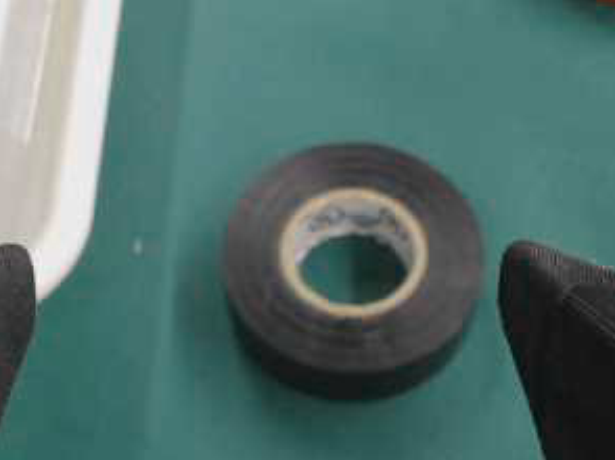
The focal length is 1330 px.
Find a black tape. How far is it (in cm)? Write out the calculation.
Position in the image: (337, 352)
Edges: (224, 271), (482, 271)
Span in pixels = 482 - 224 = 258 px
Physical span ≈ 6.4 cm
Depth = focal length × physical span / span in pixels = 1330 × 6.4 / 258 = 33.0 cm
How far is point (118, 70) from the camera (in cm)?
38.9
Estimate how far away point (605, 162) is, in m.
0.37
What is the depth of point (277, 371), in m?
0.33
